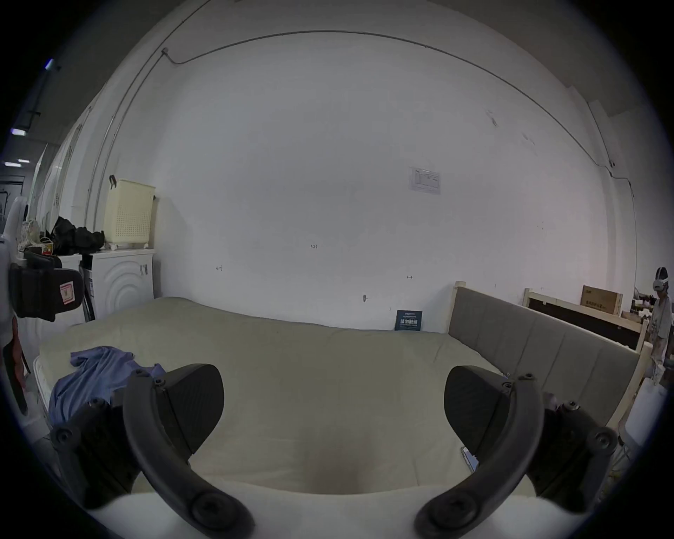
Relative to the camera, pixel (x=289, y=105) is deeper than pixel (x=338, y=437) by 69.4 cm.
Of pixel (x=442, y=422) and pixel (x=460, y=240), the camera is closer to pixel (x=442, y=422).
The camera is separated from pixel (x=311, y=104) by 107.0 cm.
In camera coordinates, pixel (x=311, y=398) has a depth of 51.4 cm.
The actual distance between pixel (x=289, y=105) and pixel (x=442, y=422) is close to 183.6 cm.
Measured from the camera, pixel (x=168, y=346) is 57.3 cm away.
